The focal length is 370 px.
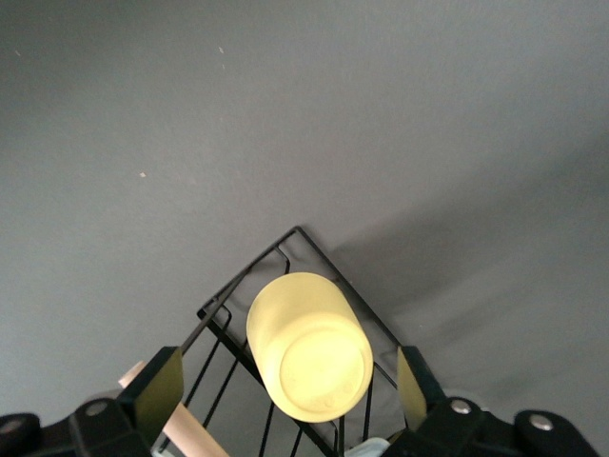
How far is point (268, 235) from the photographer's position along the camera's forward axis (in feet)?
1.086

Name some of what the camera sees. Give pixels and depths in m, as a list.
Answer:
- yellow cup [309,347]: 0.177 m

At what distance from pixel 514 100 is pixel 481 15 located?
2.69 inches

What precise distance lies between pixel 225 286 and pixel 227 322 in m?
0.036

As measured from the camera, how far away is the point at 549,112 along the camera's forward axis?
28.4 centimetres

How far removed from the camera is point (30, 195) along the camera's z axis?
348 mm

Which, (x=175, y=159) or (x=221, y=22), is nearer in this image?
(x=221, y=22)

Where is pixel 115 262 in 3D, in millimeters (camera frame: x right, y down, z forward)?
(-185, 31, 354)

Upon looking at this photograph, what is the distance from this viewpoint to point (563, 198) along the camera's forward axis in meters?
0.297

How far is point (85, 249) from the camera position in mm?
355

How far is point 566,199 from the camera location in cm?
29.7

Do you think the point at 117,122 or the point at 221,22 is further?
the point at 117,122

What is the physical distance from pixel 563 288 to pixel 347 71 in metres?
0.259

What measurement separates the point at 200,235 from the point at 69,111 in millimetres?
159

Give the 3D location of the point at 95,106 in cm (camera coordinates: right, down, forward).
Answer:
(-18.6, -10.9, 32.1)

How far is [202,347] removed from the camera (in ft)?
1.194

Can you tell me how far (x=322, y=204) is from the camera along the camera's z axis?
31.9 centimetres
